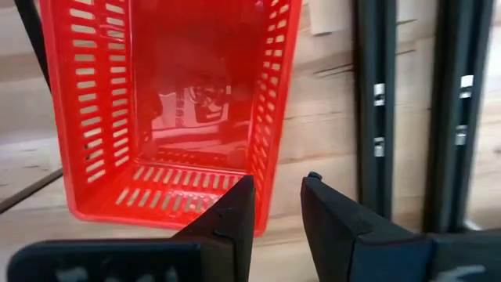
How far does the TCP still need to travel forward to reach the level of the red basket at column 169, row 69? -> 0.09 m
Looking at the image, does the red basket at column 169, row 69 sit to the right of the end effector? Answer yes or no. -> No
